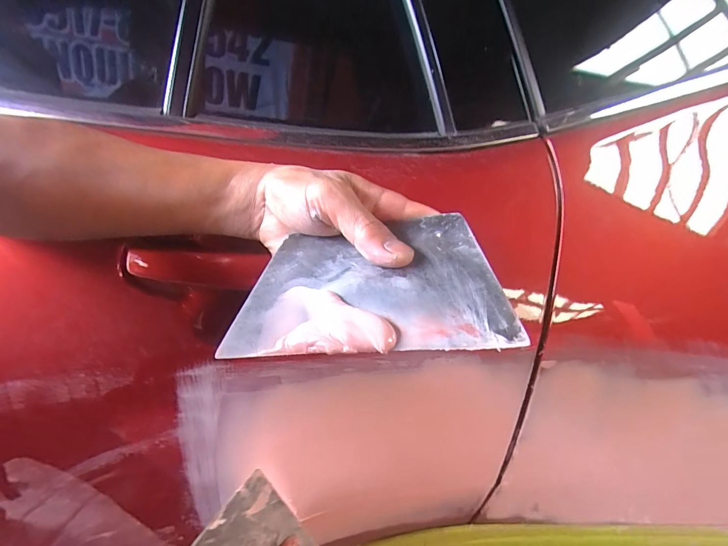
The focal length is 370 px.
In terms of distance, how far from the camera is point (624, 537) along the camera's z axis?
347 mm

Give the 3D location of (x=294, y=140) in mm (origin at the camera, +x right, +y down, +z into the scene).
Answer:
(-59, -112, 313)

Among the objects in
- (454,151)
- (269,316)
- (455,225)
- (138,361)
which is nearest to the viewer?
(269,316)

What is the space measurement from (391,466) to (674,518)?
0.282 metres

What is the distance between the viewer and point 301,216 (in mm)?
218

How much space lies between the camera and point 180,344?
0.957 ft

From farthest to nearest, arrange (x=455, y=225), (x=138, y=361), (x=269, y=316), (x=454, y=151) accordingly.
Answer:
1. (x=454, y=151)
2. (x=138, y=361)
3. (x=455, y=225)
4. (x=269, y=316)

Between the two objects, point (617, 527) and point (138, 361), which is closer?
point (138, 361)

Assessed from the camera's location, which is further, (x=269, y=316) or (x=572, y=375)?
(x=572, y=375)

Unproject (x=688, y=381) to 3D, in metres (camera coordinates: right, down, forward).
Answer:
(0.278, 0.092, 0.318)

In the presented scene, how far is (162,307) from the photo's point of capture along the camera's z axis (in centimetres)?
29.1

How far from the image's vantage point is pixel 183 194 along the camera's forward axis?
9.65 inches

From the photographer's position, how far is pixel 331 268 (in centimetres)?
21.4

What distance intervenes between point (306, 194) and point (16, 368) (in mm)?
271

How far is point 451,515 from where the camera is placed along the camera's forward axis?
0.332 m

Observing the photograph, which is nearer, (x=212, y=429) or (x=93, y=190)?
(x=93, y=190)

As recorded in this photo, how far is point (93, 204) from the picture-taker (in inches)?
9.31

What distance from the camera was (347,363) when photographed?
300 millimetres

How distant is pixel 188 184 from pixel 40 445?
25.4 cm

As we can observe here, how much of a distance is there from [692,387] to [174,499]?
454mm

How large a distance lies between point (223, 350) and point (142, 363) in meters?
0.155

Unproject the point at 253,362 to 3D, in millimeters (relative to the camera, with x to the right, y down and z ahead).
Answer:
(-89, 72, 299)

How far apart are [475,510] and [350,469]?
12.3 centimetres
